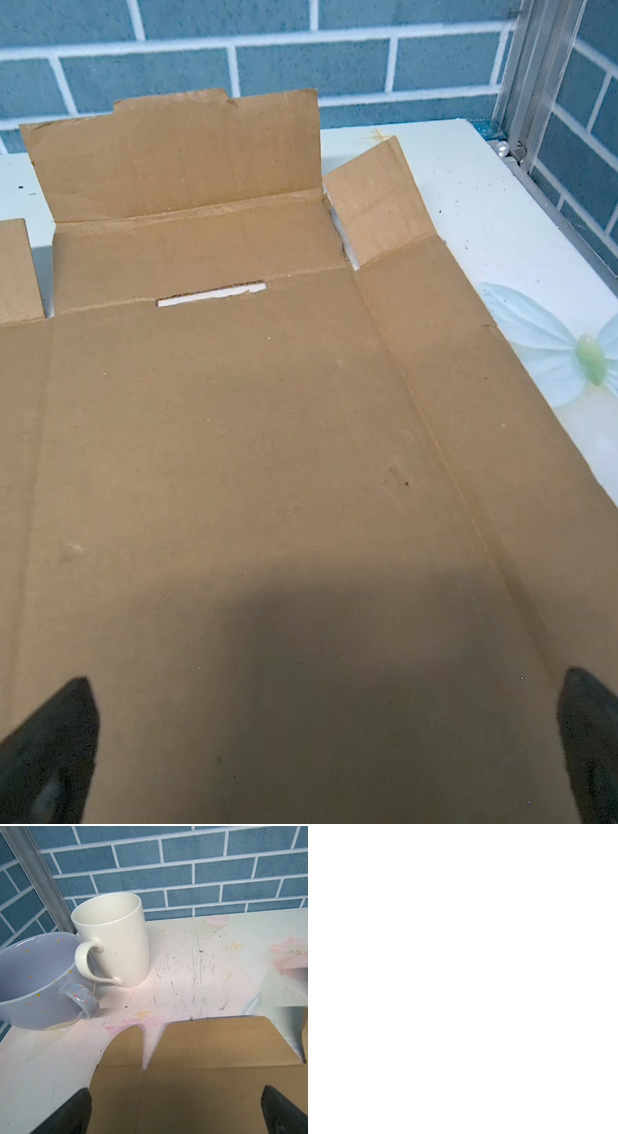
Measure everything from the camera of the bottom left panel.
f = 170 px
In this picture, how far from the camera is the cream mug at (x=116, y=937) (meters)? 0.191 m.
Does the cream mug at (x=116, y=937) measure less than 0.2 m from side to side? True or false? True.
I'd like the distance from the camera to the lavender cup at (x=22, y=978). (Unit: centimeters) 23.0 cm.
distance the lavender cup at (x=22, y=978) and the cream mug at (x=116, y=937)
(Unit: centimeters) 14.7 cm.
